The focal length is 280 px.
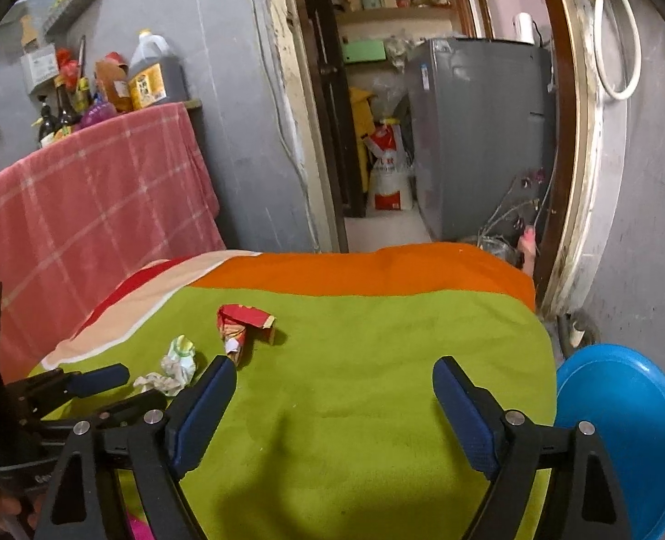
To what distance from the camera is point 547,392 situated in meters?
0.12

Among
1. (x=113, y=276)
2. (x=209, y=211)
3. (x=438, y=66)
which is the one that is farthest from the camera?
(x=438, y=66)

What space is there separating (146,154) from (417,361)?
1.683ft

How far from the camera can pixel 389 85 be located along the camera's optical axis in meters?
1.26

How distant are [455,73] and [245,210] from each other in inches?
30.78

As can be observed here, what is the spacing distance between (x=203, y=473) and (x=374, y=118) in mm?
1613

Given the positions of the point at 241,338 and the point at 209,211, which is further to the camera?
the point at 209,211

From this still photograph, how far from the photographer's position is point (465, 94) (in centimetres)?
71.3

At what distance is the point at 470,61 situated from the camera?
25.28 inches

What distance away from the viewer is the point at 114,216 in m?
0.33

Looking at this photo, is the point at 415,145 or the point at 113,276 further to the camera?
the point at 415,145

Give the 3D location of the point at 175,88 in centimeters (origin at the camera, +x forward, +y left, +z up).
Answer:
(46.5, 35.0, 41.5)

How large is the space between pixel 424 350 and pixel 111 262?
0.43 metres

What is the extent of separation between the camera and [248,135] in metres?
0.57

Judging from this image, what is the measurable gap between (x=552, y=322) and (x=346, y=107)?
1252mm

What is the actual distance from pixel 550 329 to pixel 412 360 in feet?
2.77

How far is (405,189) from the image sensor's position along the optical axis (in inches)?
57.31

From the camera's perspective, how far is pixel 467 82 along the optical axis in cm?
68.9

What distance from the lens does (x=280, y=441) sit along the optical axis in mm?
135

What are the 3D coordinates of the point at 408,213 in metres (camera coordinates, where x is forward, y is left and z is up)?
(1.458, -0.409, 0.303)

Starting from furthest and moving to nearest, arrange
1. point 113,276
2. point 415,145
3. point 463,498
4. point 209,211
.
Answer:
point 415,145
point 209,211
point 113,276
point 463,498

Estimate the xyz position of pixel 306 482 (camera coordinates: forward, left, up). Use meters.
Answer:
(0.109, 0.013, -0.104)

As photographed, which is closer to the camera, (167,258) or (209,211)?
(167,258)
